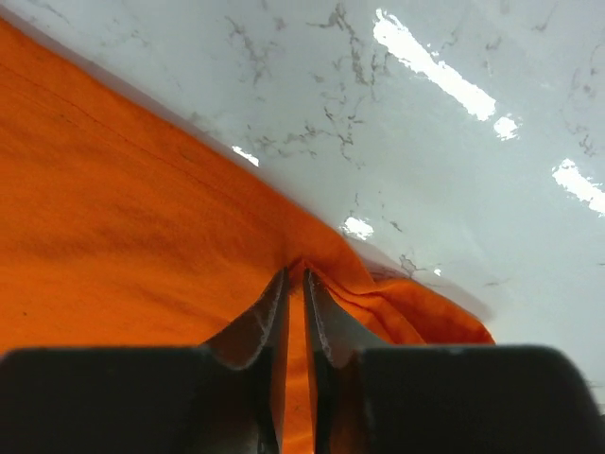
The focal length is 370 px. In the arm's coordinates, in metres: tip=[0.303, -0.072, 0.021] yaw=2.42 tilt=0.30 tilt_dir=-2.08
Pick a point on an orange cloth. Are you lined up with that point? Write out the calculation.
Orange cloth: at (139, 240)
Where the gripper would land: (297, 266)
Offset right in the picture ~ -0.066 m
Offset up in the picture ~ 0.010 m
Picture right, in the arm's axes = (cos(yaw), sin(yaw)) = (cos(2.42), sin(2.42)) = (-0.751, 0.661)
Picture up, in the arm's axes = (-sin(yaw), cos(yaw)) = (-0.661, -0.751)
Move = offset right * picture right + offset up * picture up = -0.066 * (-0.751, 0.661) + 0.010 * (-0.661, -0.751) = (0.043, -0.051) m
Goal = tip + move = (0.303, -0.072) + (0.043, -0.051) = (0.346, -0.123) m
Length of the move = sqrt(0.043**2 + (-0.051)**2) = 0.067 m
Lined up (within 0.02 m)? 0.067 >= 0.02, so no
